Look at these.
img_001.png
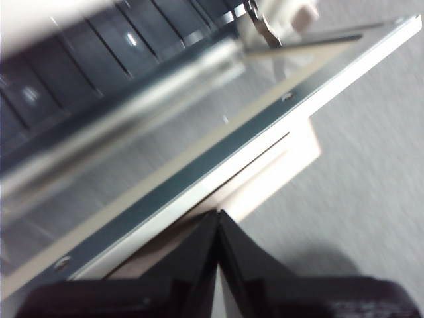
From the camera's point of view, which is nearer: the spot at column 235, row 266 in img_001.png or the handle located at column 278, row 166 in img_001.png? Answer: Going with the spot at column 235, row 266 in img_001.png.
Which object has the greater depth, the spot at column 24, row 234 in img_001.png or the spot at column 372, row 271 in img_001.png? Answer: Farther: the spot at column 372, row 271 in img_001.png
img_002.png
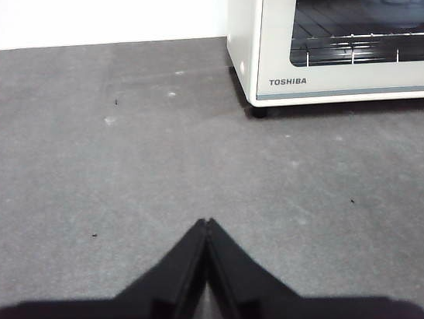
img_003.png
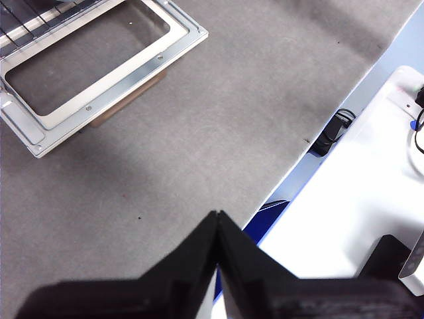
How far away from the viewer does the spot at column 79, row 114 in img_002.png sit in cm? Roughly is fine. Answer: 44cm.
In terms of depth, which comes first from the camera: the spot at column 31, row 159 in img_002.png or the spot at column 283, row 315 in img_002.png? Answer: Should be the spot at column 283, row 315 in img_002.png.
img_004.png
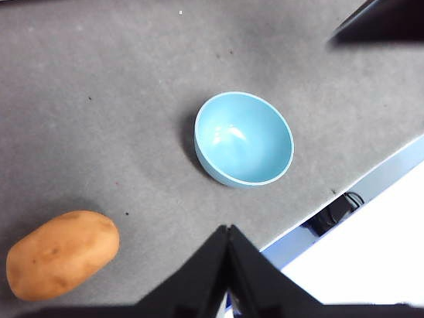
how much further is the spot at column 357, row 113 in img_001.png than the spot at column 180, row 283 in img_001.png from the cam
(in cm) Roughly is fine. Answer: Looks like 27cm.
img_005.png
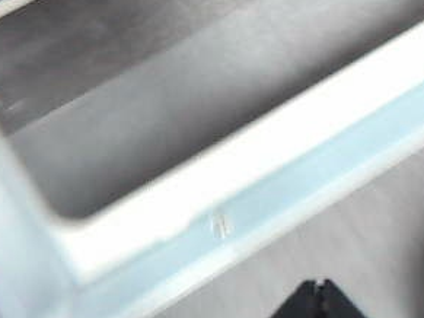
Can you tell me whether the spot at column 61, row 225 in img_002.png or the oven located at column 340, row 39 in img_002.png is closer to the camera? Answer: The spot at column 61, row 225 in img_002.png is the nearer one.
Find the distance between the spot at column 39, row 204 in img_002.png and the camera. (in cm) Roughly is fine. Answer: I'd say 31cm.
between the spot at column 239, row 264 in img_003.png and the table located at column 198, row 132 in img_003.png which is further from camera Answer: The more distant is the table located at column 198, row 132 in img_003.png.
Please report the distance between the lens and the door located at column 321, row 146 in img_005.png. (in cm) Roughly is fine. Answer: That's 26cm.
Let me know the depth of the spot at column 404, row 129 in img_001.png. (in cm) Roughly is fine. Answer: Close to 34cm.
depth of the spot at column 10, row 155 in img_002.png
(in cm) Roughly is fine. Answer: I'd estimate 37cm.
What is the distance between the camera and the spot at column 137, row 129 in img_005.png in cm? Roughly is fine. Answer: Depth: 31cm.
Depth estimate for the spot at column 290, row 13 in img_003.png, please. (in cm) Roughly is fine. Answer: Around 55cm.
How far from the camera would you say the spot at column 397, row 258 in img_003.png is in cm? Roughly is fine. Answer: Close to 41cm.
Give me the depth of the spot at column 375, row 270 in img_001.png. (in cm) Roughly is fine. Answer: The spot at column 375, row 270 in img_001.png sits about 31cm away.
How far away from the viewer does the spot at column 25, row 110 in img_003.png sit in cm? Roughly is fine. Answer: Roughly 38cm.
